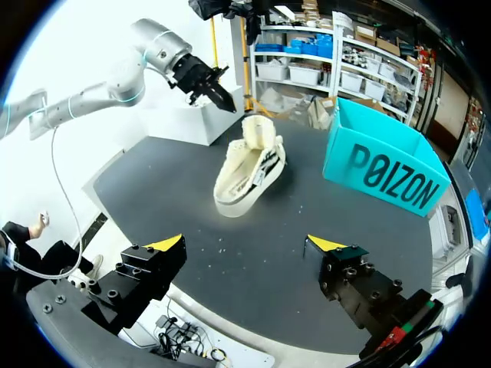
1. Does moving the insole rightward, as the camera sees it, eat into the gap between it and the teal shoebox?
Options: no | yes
yes
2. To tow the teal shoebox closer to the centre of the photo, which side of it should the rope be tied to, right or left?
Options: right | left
left
